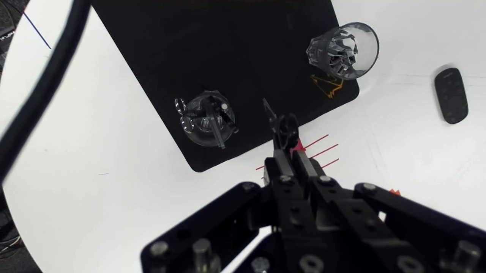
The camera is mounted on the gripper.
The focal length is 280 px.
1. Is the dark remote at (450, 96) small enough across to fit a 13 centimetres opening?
Yep.
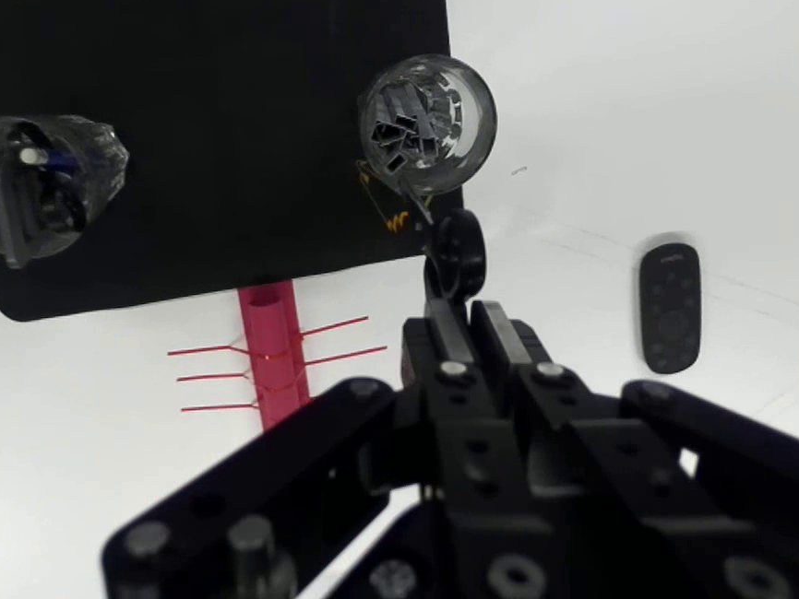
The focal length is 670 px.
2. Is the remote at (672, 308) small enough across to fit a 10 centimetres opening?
Yep.
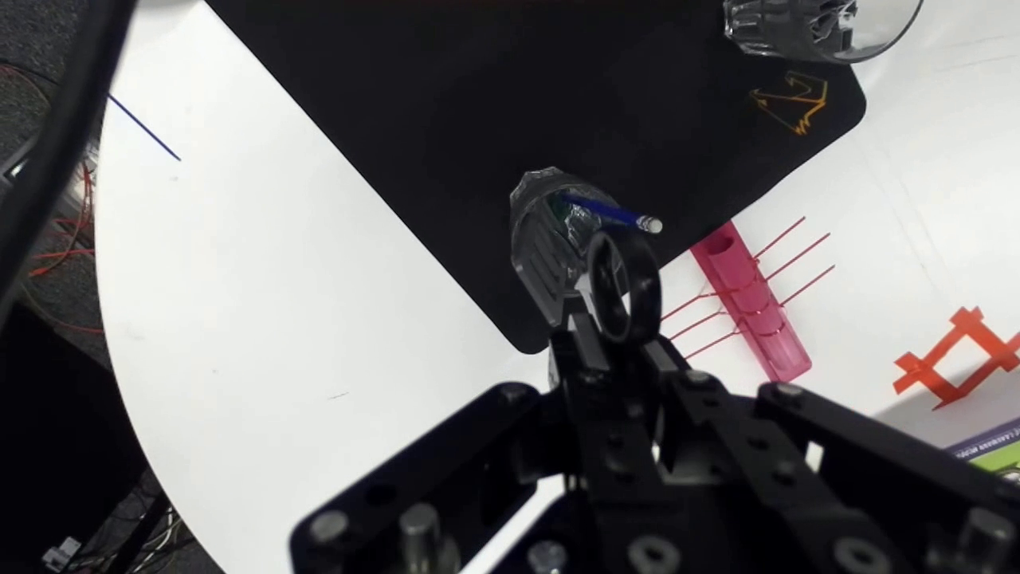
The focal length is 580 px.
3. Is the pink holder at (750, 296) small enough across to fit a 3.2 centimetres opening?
Nope.
